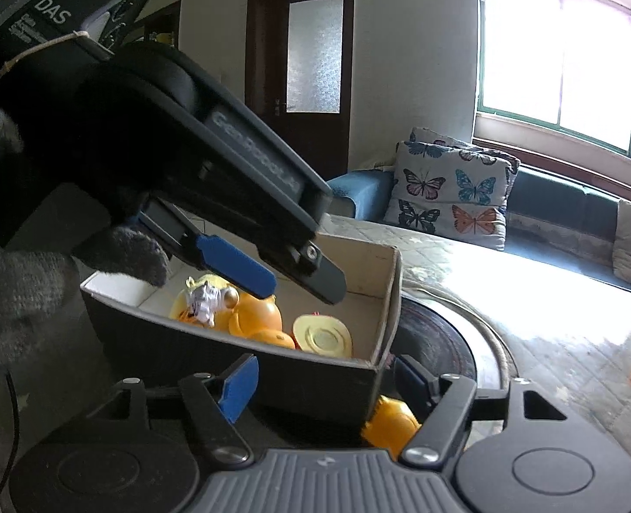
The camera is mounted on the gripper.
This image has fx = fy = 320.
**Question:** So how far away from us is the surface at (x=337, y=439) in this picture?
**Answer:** Depth: 20.1 cm.

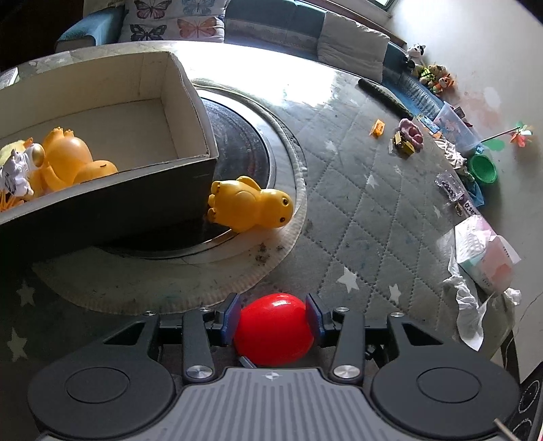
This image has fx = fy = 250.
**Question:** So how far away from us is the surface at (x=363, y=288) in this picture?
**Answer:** Depth: 22.6 cm.

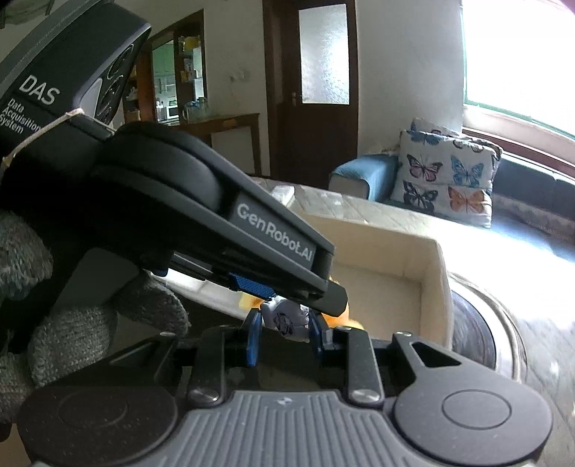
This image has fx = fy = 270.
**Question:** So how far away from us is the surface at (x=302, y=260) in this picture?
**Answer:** Depth: 9.2 cm.

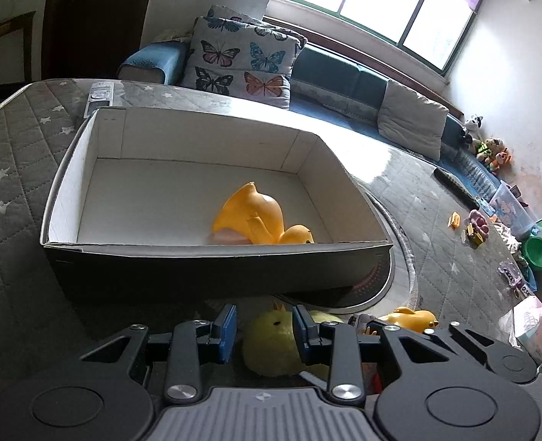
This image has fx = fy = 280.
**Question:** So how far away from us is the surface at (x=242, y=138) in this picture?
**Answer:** Depth: 33.0 cm.

